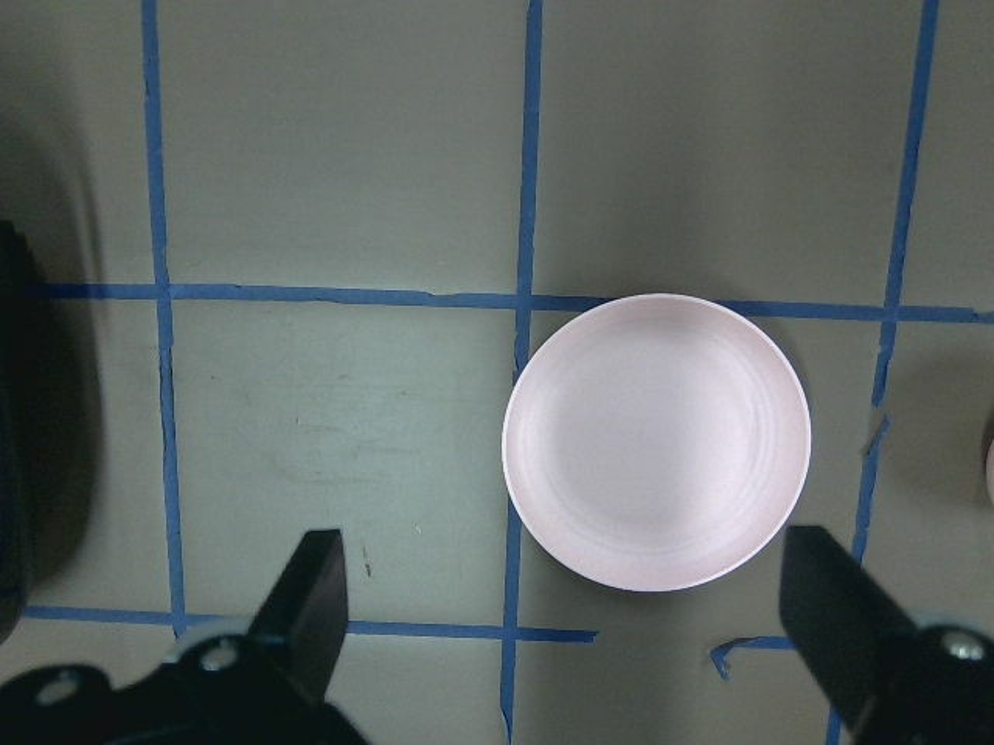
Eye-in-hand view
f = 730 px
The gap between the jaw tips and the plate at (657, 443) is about 34.3 centimeters.
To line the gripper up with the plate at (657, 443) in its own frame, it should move 8.1 centimeters to the right and 7.8 centimeters down.
